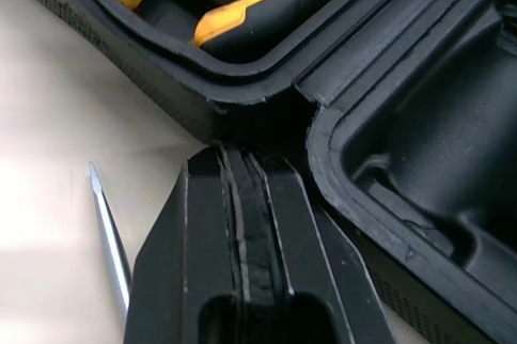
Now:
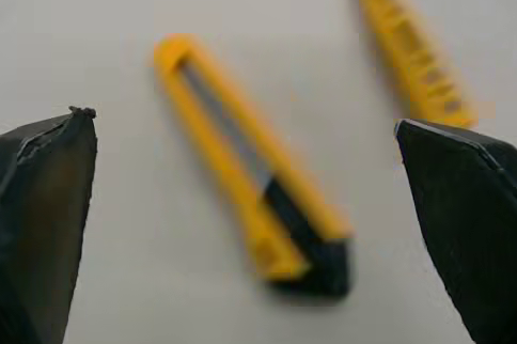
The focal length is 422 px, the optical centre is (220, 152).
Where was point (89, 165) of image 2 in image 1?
on the gripper
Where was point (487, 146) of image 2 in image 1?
on the gripper
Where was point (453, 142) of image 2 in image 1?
on the gripper
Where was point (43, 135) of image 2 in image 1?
on the gripper
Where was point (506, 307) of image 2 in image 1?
on the gripper
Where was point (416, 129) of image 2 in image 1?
on the gripper
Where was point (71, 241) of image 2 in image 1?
on the gripper
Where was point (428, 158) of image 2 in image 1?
on the gripper
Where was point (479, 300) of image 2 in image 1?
on the gripper
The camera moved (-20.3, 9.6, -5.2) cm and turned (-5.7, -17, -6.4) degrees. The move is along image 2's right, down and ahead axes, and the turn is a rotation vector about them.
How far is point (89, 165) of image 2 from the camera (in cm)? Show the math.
In image 1: it moves with the camera, so can't triangulate
Estimated depth: about 9.4 cm
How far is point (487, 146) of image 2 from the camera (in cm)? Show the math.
In image 1: it moves with the camera, so can't triangulate
Estimated depth: about 7.0 cm
